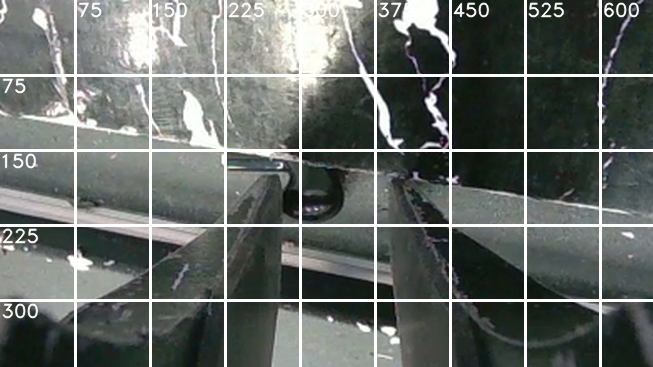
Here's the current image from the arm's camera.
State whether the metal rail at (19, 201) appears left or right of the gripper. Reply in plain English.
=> Left for the metal rail at (19, 201).
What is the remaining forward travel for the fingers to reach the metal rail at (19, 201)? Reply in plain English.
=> 0.021 metres.
